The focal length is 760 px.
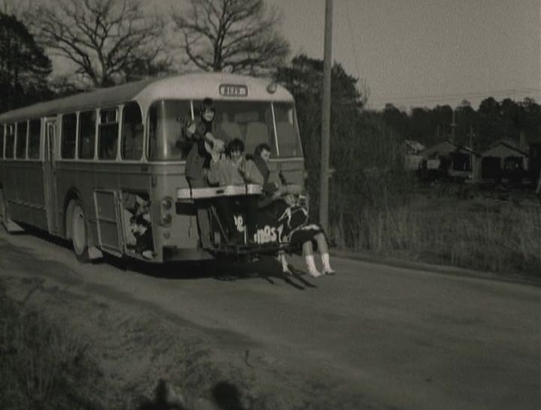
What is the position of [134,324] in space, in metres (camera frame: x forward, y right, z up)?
(8.13, -1.46, -1.28)

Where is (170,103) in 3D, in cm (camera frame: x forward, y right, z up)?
(1052, -138, 141)

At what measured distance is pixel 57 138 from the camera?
1411cm

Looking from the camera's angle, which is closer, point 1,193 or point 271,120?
point 271,120

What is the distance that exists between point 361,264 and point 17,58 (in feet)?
185

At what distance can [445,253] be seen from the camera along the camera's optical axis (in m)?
13.8

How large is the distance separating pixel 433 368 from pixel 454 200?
100 ft

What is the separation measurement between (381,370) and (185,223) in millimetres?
4776

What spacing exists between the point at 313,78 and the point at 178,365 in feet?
51.2

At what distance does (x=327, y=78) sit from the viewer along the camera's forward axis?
622 inches

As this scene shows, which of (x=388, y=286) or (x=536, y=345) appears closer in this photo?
(x=536, y=345)

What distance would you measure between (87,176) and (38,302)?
3.70m

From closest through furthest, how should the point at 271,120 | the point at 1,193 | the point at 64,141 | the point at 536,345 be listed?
1. the point at 536,345
2. the point at 271,120
3. the point at 64,141
4. the point at 1,193

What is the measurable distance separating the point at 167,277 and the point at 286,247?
2457 millimetres

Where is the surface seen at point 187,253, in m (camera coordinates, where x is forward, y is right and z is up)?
(10.53, -1.15, -0.67)

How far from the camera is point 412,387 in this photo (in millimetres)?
5977

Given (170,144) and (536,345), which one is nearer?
(536,345)

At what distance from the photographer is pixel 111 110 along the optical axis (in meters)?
11.6

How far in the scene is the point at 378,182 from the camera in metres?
17.4

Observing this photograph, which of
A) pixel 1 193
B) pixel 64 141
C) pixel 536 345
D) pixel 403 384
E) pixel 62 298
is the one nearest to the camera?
pixel 403 384

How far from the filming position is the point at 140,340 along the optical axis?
7.49 m

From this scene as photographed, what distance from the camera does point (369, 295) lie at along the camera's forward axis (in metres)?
9.99

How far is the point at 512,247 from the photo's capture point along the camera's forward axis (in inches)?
541
